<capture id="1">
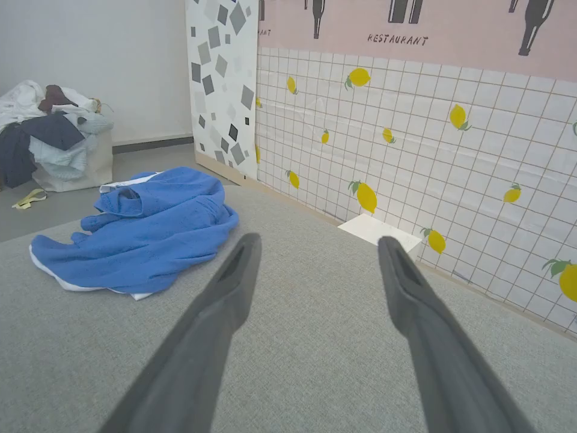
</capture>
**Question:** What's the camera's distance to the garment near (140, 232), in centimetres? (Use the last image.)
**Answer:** 33.9 cm

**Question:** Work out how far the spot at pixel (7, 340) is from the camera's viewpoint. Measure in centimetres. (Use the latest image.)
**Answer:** 26.7 cm

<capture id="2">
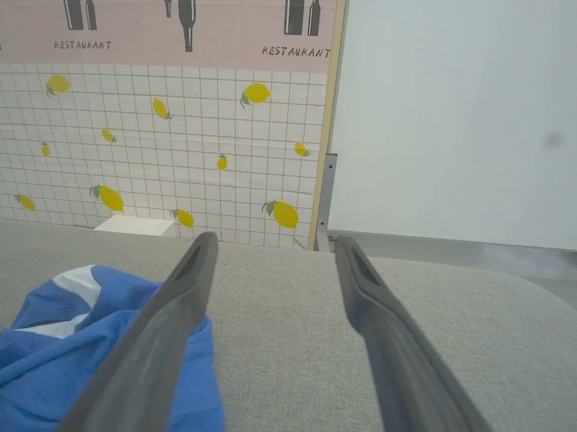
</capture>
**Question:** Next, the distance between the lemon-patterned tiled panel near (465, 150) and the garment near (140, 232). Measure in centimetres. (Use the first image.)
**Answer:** 74.6 cm

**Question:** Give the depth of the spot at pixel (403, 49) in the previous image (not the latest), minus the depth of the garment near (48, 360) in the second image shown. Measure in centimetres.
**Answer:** 60.4 cm

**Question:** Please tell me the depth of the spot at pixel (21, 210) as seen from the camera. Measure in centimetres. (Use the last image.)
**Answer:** 99.5 cm

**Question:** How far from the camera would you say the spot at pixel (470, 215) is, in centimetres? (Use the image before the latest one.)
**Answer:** 75.6 cm

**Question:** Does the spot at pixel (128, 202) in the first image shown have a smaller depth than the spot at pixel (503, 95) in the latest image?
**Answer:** yes

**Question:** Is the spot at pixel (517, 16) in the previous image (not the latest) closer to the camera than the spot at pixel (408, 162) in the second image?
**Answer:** yes

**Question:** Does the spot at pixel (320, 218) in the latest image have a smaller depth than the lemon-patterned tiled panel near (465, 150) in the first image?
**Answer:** no

